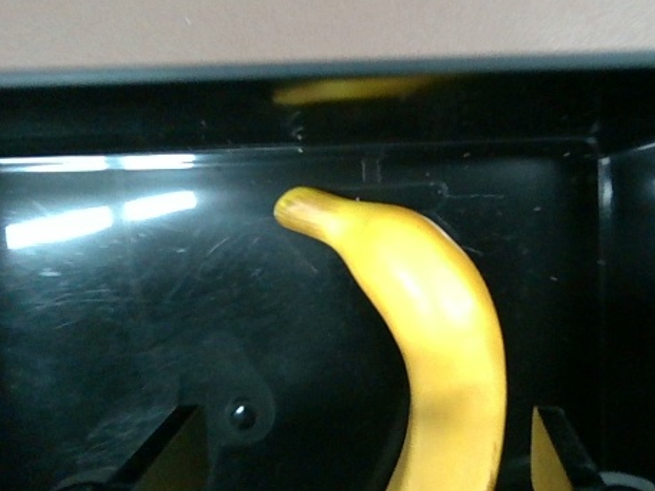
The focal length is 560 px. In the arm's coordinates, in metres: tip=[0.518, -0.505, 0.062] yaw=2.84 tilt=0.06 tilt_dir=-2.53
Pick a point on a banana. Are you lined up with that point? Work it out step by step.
Banana: at (436, 354)
Going straight down, the gripper lands at: (374, 376)
Offset right in the image: about 0.021 m
Offset up in the image: about 0.019 m
Image right, in the arm's axes = (cos(yaw), sin(yaw)) = (cos(2.84), sin(2.84)) = (-0.955, 0.297)
Image up, in the arm's axes = (-sin(yaw), cos(yaw)) = (-0.297, -0.955)
Move = offset right * image right + offset up * image up = 0.021 * (-0.955, 0.297) + 0.019 * (-0.297, -0.955) = (-0.026, -0.012) m
New position = tip + move = (0.518, -0.505) + (-0.026, -0.012) = (0.492, -0.517) m
Length of the move = sqrt((-0.026)^2 + (-0.012)^2) = 0.029 m
Lined up (within 0.02 m)? 0.029 >= 0.02, so no
